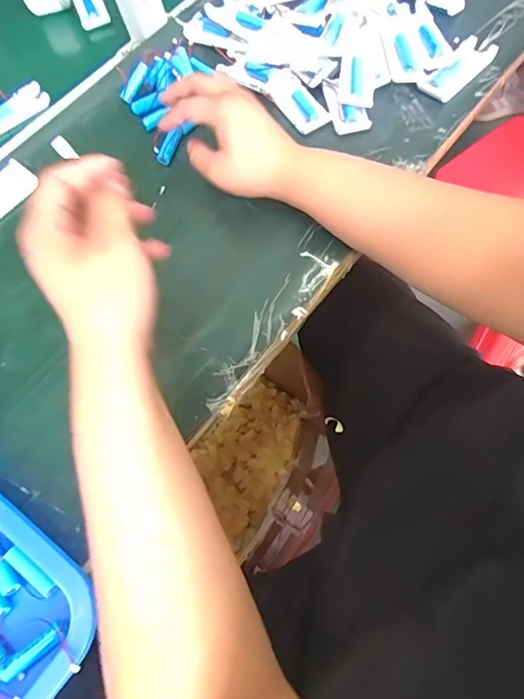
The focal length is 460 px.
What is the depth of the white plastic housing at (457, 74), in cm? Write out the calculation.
Edge pixels: (433, 98), (493, 44)
Physical size: about 9.6 cm
Apparent size = sqrt((493 - 433)^2 + (98 - 44)^2) = 81 px
Depth = focal length * physical size / apparent size = 460 * 9.6 / 81 = 54.5 cm
